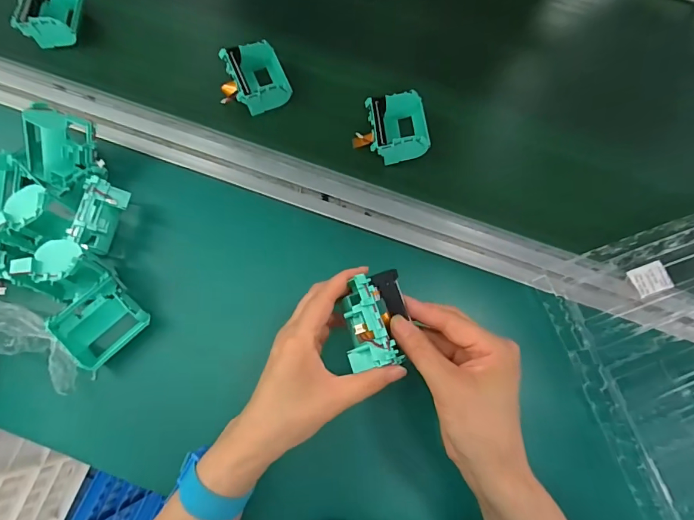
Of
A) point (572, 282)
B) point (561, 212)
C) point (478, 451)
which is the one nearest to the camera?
point (478, 451)

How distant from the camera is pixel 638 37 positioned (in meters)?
0.52

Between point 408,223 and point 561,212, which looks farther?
point 561,212

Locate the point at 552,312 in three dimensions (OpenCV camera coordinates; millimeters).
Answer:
(206, 52, 401)

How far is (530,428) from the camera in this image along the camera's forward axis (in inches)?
16.82

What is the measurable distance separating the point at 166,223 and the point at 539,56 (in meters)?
0.56

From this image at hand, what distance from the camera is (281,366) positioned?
0.28m

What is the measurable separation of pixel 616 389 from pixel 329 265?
302mm

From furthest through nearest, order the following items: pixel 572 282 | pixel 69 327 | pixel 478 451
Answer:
pixel 572 282 → pixel 69 327 → pixel 478 451

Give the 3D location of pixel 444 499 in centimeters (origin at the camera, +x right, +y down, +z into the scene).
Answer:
(8.8, 21.7, 36.2)

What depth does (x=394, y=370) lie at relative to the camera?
29.2cm

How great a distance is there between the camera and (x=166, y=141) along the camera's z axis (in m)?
0.46

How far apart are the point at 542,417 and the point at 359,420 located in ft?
0.65

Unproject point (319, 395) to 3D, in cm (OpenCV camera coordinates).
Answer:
(-2.0, 9.6, 28.3)

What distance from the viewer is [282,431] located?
0.911 feet

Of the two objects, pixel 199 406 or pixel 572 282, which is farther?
pixel 572 282

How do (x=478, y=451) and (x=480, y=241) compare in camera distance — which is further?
(x=480, y=241)

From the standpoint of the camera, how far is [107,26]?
1.726 feet

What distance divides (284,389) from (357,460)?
0.14 meters

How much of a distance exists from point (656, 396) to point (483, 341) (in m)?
0.25

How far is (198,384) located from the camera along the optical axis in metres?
0.39

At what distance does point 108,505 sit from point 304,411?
685mm

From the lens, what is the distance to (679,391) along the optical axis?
395 millimetres
